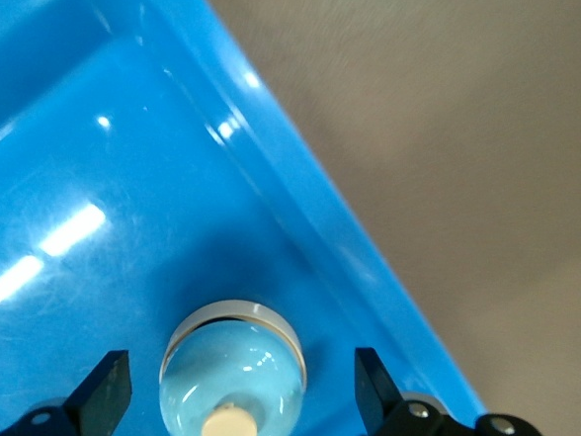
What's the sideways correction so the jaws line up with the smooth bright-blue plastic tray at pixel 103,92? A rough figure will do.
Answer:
Approximately 2 inches to the left.
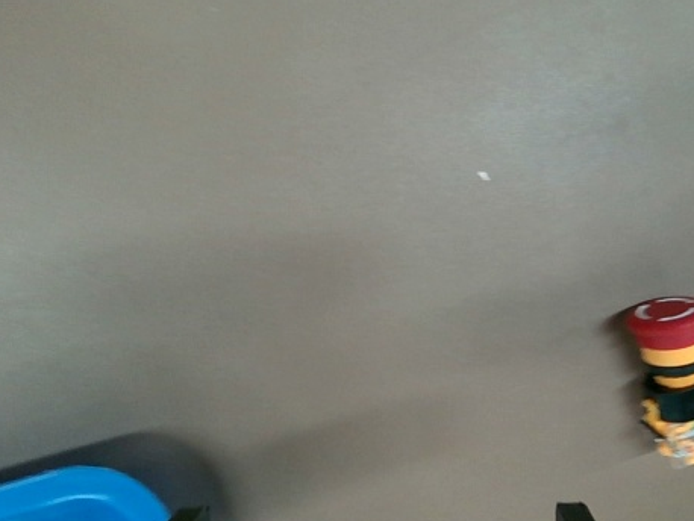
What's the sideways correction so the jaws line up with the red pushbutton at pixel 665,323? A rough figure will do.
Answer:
Approximately 5 inches to the right.
